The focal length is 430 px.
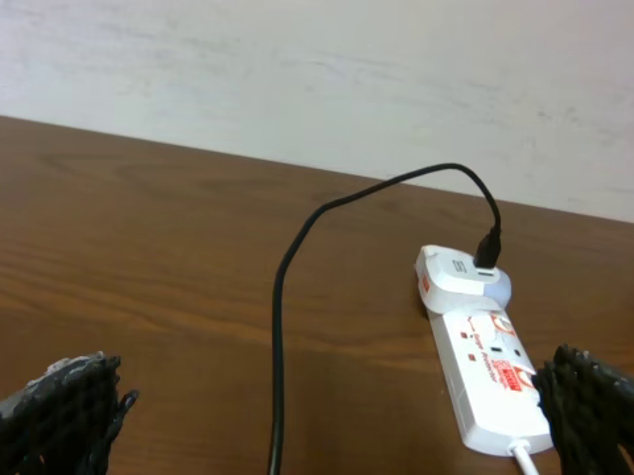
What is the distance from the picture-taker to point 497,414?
26.8 centimetres

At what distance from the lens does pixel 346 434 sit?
0.868 feet

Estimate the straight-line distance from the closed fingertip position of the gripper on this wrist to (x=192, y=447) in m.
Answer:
0.18

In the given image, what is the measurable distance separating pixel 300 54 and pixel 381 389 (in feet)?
1.39

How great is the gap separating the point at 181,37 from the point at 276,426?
48.6 centimetres

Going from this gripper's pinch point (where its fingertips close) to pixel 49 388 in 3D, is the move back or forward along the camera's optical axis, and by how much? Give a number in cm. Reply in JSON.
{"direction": "back", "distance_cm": 1.9}

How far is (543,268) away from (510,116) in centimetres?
21.6

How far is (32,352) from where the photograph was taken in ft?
0.93

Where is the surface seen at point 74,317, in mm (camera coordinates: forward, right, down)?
(314, -177, 59)

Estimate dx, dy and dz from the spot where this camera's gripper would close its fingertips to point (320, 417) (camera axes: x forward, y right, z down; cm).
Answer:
(17.7, 0.2, 8.0)

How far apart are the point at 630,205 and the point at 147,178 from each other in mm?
686

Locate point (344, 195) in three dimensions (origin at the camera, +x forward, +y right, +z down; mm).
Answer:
(549, 35, -53)

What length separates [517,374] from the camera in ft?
0.98

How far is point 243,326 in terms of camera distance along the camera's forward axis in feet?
1.08

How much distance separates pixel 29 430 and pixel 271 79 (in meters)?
0.55

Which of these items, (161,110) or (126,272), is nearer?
(126,272)

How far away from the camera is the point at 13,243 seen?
0.38 metres

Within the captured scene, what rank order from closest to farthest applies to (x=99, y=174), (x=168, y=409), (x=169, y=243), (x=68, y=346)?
(x=168, y=409) → (x=68, y=346) → (x=169, y=243) → (x=99, y=174)

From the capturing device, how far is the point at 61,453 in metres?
0.08

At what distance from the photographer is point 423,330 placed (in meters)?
0.36

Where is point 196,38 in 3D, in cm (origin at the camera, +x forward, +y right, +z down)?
(54.0, -15.3, -25.2)

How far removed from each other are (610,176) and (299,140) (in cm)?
45.3

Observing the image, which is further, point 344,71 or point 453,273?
point 344,71

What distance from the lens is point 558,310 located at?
1.384 feet

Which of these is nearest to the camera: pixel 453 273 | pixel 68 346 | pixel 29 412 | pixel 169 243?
pixel 29 412

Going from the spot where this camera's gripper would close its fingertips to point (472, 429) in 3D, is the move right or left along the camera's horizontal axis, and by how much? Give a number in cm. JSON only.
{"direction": "right", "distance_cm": 9.7}
